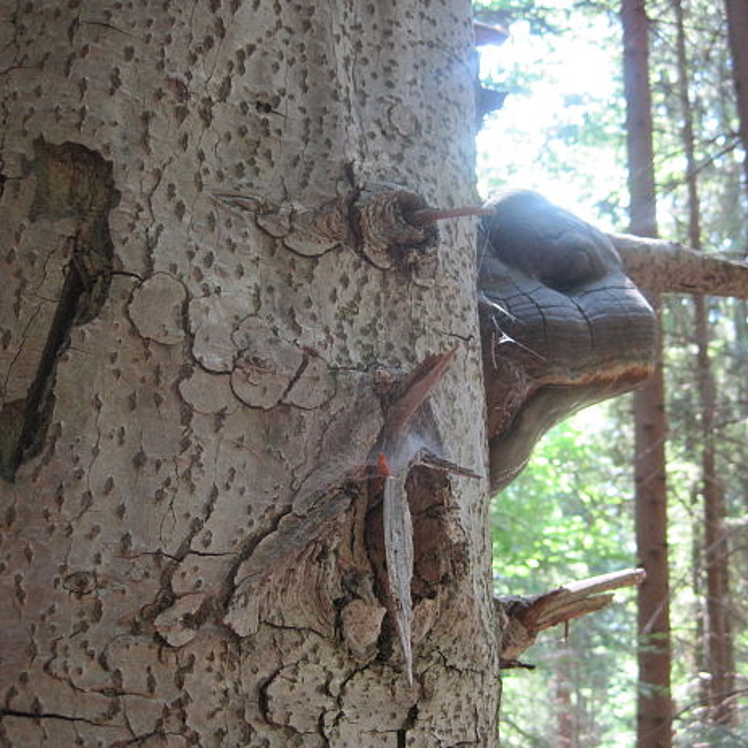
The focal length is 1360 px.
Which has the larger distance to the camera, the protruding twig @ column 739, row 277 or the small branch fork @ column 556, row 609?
protruding twig
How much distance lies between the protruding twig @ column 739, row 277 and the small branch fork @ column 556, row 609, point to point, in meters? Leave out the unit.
0.349
